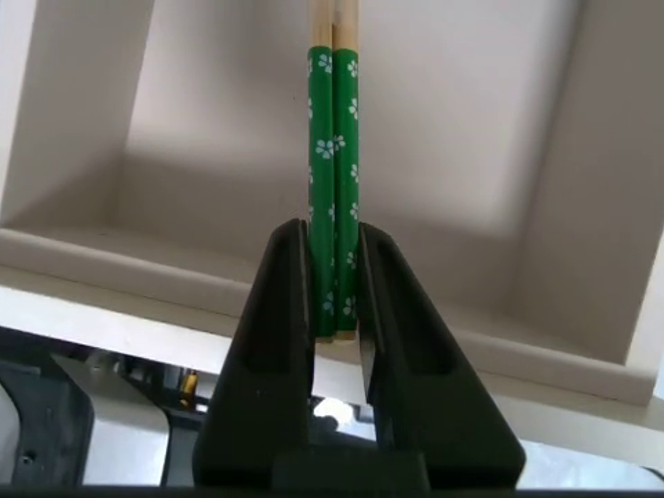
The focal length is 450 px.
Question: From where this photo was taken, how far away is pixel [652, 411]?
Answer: 23.1 centimetres

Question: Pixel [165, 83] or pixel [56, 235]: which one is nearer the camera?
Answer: pixel [56, 235]

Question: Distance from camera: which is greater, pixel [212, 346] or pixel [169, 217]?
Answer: pixel [169, 217]

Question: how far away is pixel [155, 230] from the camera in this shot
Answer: 36.2 centimetres

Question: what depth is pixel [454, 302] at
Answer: 38.5 centimetres

